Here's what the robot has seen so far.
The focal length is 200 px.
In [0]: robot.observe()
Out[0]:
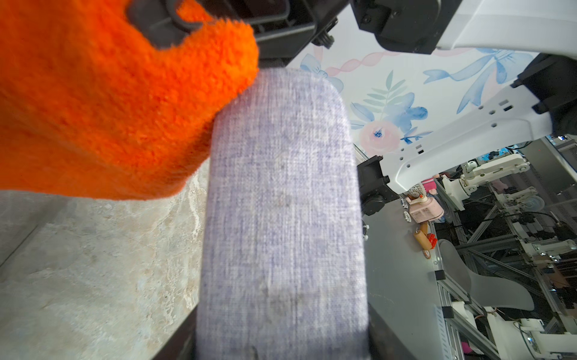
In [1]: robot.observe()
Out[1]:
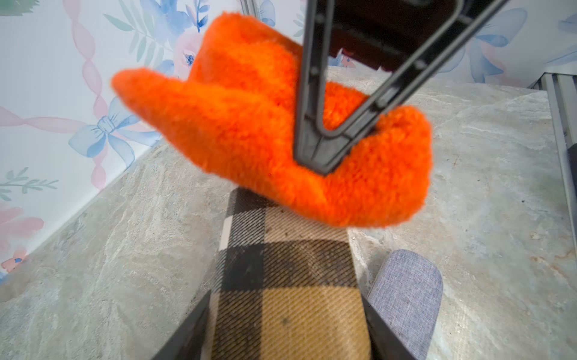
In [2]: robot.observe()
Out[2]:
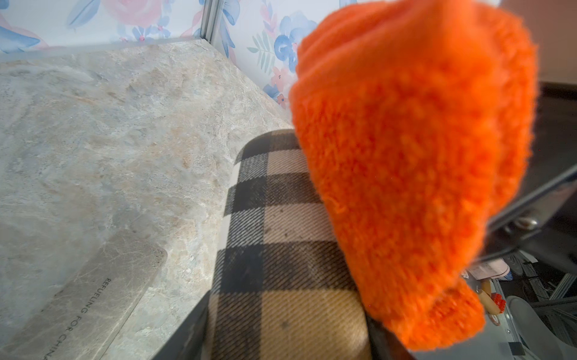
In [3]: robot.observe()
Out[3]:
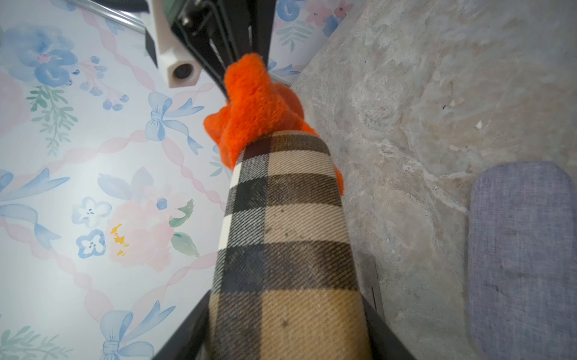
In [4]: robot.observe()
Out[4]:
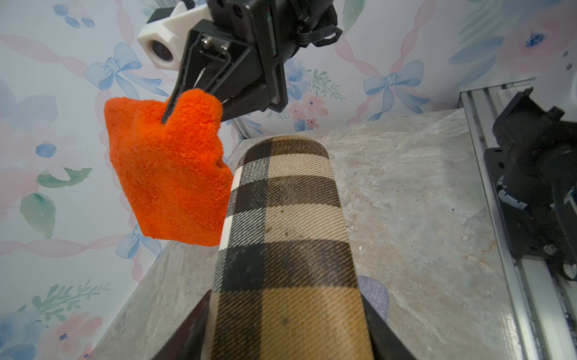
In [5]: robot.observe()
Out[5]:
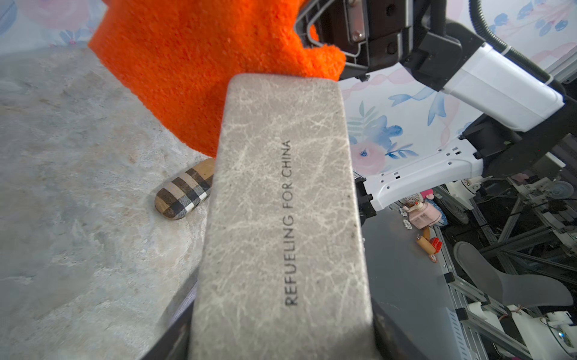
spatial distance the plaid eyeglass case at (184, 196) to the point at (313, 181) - 13 inches
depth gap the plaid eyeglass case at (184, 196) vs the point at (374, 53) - 8 inches
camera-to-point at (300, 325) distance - 3 inches
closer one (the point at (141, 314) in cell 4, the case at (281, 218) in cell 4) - the case at (281, 218) in cell 4
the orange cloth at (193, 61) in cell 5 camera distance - 5 inches
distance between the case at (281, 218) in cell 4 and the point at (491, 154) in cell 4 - 19 inches
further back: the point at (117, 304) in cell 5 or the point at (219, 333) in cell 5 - the point at (117, 304) in cell 5
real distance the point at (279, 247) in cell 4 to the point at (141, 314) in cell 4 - 23 inches
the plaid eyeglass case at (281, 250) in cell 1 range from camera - 3 inches
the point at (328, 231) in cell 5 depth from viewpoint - 3 inches
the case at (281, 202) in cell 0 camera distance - 3 inches
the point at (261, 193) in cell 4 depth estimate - 4 inches
